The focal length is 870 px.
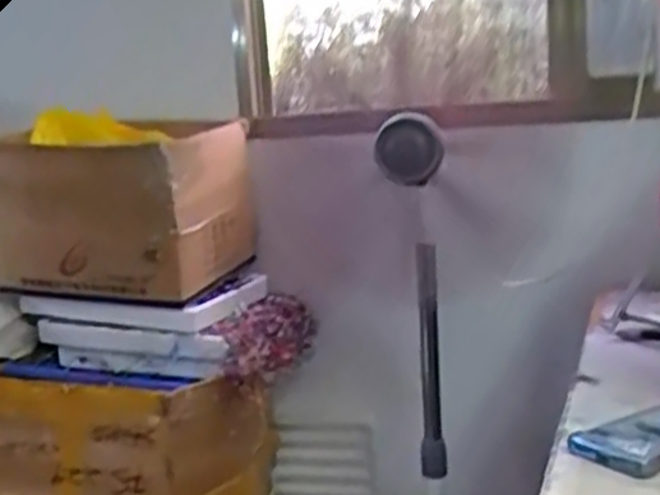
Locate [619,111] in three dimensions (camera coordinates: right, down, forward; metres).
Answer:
(0.410, -0.192, 1.226)

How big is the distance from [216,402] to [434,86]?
0.664 m

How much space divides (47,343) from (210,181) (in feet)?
1.293

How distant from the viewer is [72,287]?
1.416 meters

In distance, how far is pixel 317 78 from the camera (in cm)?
170.4

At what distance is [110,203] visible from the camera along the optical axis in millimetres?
1372

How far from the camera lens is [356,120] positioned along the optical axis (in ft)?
4.210

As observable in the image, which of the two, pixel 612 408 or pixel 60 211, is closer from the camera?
pixel 612 408

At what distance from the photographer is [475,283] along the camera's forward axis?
1215 mm

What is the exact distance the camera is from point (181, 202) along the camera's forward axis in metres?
1.368

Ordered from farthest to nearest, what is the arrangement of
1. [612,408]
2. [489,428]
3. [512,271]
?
[489,428] > [512,271] > [612,408]

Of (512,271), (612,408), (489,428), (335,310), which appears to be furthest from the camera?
(335,310)

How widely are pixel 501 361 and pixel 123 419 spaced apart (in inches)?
22.32

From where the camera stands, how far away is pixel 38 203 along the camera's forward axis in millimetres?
1413

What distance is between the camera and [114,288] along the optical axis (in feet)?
4.591

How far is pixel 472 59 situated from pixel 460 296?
1.795 ft

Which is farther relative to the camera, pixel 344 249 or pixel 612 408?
pixel 344 249

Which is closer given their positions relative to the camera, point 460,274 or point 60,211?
point 460,274

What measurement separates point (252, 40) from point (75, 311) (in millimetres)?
557

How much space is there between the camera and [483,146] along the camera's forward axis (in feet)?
3.666

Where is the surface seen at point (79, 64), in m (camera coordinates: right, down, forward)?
(-0.441, -0.323, 1.551)

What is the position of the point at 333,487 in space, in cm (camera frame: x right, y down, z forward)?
(0.7, 44.8, 162.7)

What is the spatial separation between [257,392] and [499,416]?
37.9 centimetres
